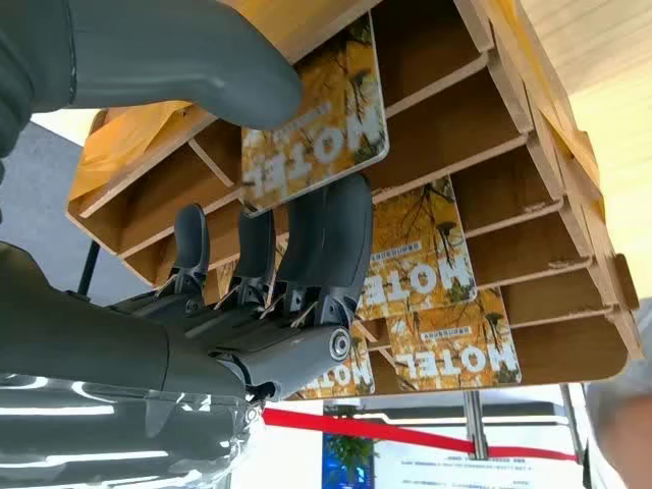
camera-to-spot at (470, 286) distance (metres) = 0.20
rack pixel = (518, 133)
shallower of the spot at (433, 303) and the spot at (428, 316) = spot at (433, 303)
